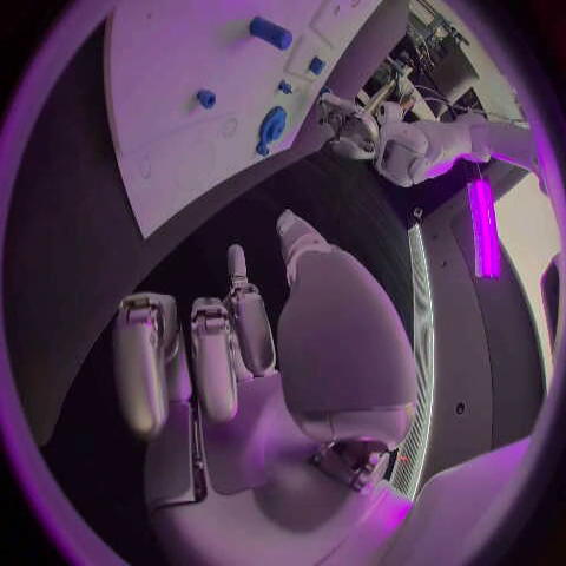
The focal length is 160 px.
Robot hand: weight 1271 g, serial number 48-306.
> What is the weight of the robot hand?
The robot hand weighs 1271 g.
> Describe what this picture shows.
A pale robotic hand fills the foreground, with another robot arm and a light board holding small blue parts beyond it, all under a purple tint.
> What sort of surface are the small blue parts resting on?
A flat, pale board
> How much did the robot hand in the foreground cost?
Can't tell from the photo
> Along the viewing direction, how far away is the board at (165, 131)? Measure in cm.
Around 9.6 cm.
